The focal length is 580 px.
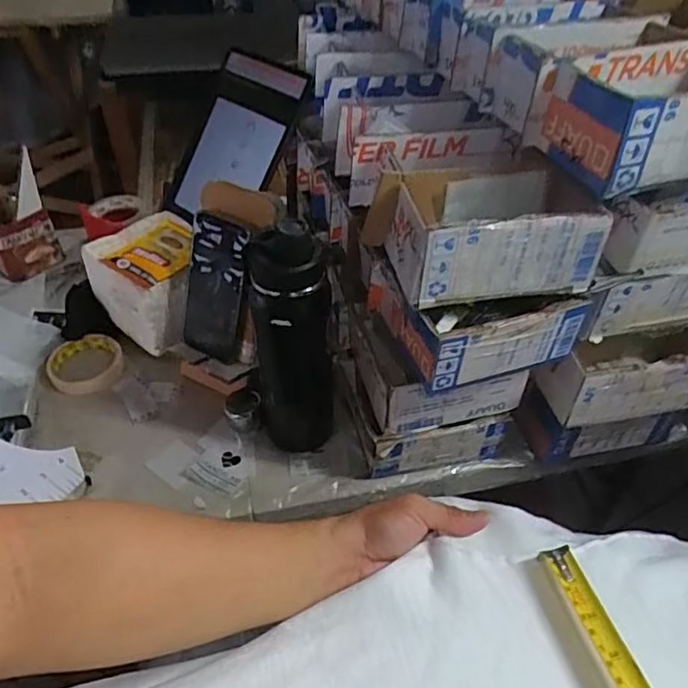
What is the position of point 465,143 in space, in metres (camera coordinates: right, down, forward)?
(0.115, -0.188, 0.551)

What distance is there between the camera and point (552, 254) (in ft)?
1.51

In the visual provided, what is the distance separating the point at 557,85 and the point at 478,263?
154 millimetres

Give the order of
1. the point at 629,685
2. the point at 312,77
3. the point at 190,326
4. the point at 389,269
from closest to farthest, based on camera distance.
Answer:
the point at 629,685 < the point at 389,269 < the point at 312,77 < the point at 190,326

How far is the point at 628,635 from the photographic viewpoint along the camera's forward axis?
1.285 feet

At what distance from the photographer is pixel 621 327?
21.95 inches

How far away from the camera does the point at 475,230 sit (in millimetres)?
428

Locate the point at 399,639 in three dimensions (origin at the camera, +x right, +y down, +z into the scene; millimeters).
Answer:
(38, 201, 398)

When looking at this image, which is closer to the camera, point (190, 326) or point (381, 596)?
point (381, 596)

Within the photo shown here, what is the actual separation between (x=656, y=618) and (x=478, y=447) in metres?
0.26

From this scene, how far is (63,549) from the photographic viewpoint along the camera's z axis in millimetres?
316

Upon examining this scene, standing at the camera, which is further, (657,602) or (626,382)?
(626,382)

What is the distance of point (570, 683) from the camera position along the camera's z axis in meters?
0.37

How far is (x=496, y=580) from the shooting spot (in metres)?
0.43

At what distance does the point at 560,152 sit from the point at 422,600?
0.36m

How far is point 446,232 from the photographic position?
423mm

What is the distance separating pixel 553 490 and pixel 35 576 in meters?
0.69

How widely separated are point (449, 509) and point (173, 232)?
0.52m

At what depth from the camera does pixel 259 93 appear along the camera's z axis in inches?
31.77

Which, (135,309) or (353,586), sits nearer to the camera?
(353,586)

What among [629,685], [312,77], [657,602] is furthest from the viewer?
[312,77]

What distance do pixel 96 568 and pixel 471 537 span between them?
26.7 cm

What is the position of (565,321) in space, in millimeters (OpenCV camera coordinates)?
(196, -19, 516)
